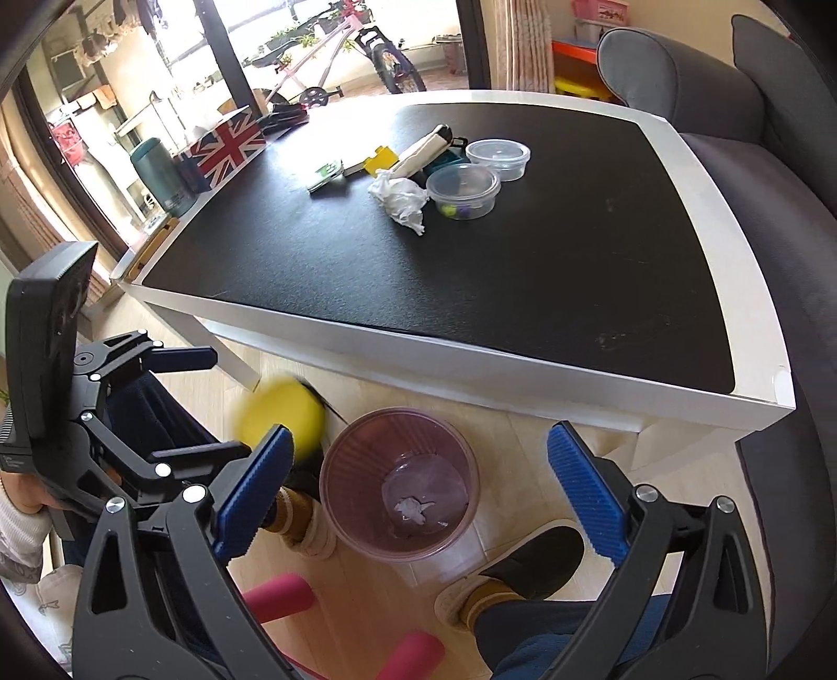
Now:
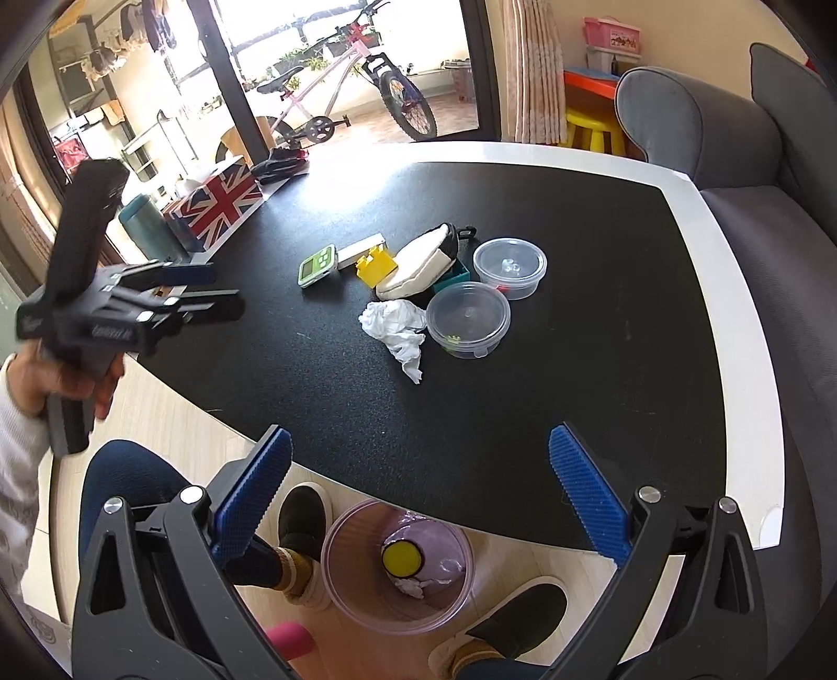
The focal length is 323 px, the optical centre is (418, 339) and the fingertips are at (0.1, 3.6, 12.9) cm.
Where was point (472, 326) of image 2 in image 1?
[467, 188]
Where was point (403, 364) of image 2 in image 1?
[406, 221]
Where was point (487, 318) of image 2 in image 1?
[480, 183]
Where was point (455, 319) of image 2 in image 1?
[452, 185]
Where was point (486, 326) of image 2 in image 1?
[479, 186]
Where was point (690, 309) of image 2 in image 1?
[669, 207]
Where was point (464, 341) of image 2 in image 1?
[460, 197]
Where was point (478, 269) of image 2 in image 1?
[470, 155]
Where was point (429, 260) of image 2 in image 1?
[428, 141]
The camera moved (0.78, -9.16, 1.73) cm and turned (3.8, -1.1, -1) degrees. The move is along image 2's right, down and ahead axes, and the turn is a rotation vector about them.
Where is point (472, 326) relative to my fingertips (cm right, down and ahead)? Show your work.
Same point in image 1: (467, 188)
Lens distortion: too large to triangulate
Depth by eye ≈ 22.0 cm
Right of the camera = (x − centre x) × depth / focal length = (472 − 418) × 22.0 / 323 = 3.7 cm
Down from the camera = (y − centre y) × depth / focal length = (326 − 339) × 22.0 / 323 = -0.9 cm
From the fingertips = (right, down, depth) − fingertips = (3.7, -0.9, 22.0) − (0.1, 3.6, 12.9) = (3.6, -4.5, 9.1) cm
Between the fingers? no
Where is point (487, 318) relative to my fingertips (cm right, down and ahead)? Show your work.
Same point in image 1: (480, 183)
Lens distortion: too large to triangulate
Depth by eye ≈ 22.1 cm
Right of the camera = (x − centre x) × depth / focal length = (487 − 418) × 22.1 / 323 = 4.7 cm
Down from the camera = (y − centre y) × depth / focal length = (318 − 339) × 22.1 / 323 = -1.4 cm
From the fingertips = (right, down, depth) − fingertips = (4.7, -1.4, 22.1) − (0.1, 3.6, 12.9) = (4.6, -5.0, 9.2) cm
Between the fingers? no
